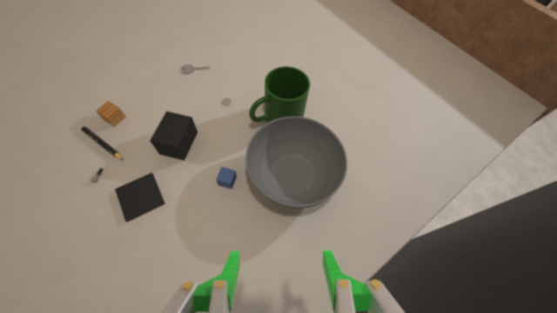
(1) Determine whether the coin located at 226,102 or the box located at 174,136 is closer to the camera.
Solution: the box
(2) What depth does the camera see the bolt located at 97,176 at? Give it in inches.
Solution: 17.1 inches
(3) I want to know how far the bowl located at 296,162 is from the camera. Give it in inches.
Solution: 18.4 inches
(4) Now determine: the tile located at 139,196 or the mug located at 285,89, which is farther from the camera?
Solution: the mug
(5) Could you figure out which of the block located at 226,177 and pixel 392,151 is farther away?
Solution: pixel 392,151
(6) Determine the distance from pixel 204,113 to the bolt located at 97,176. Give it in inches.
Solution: 8.2 inches
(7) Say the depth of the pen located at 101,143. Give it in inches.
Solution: 18.1 inches
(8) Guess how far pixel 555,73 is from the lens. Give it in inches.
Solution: 20.5 inches
